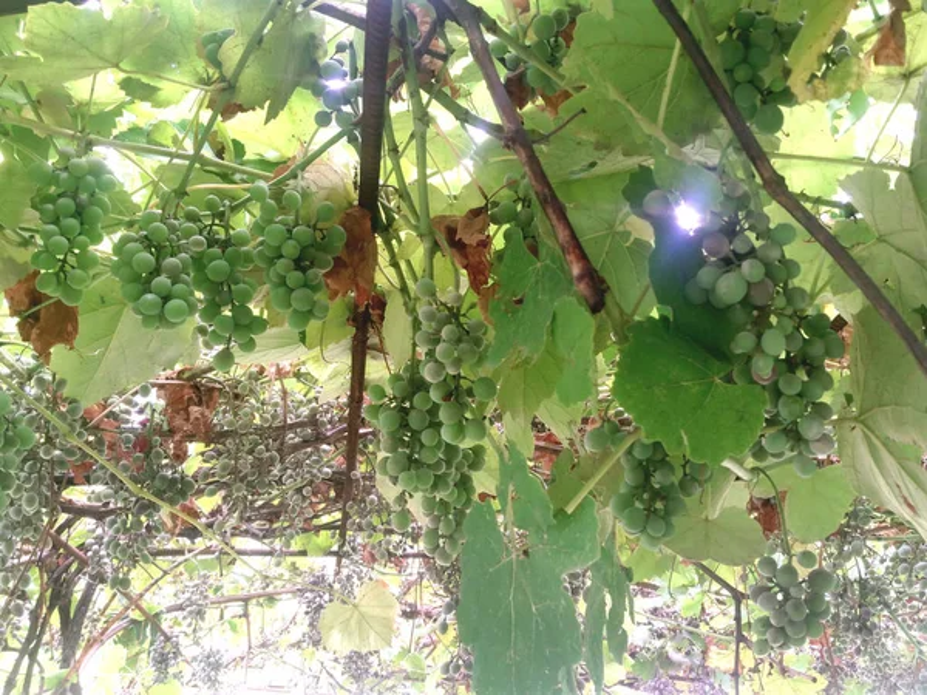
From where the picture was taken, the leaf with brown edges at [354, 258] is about 31.9in away.
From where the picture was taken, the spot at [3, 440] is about 34.5in away.
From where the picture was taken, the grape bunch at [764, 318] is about 25.3in away.
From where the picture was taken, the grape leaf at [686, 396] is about 25.3in away.
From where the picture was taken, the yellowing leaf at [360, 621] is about 54.5in away.
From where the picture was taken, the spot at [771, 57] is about 26.6in away.
